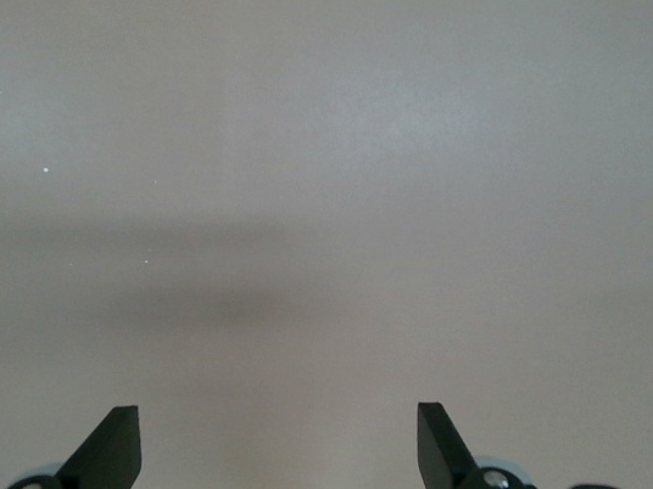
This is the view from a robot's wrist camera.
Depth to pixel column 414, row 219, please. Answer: I'd estimate 0.559 metres.
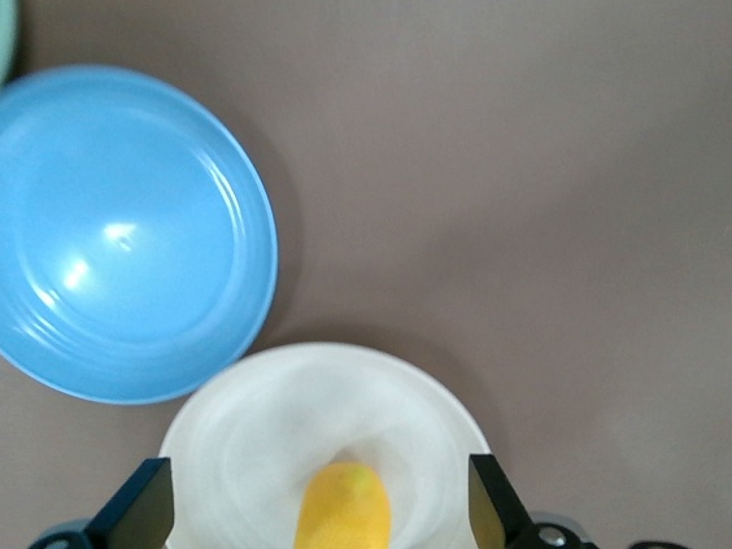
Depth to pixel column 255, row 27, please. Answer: I'd estimate 0.287 metres.
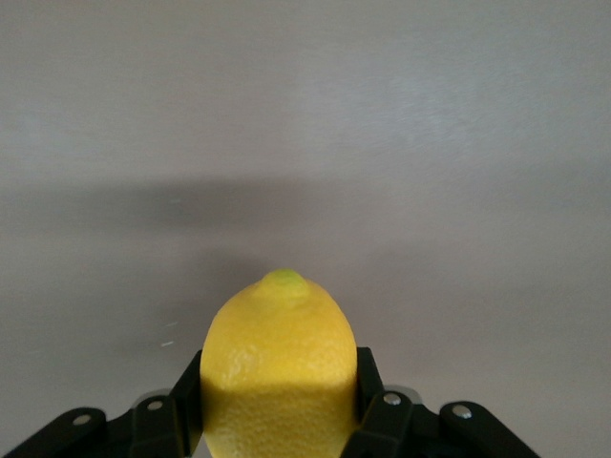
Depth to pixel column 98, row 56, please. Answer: I'd estimate 0.205 metres.
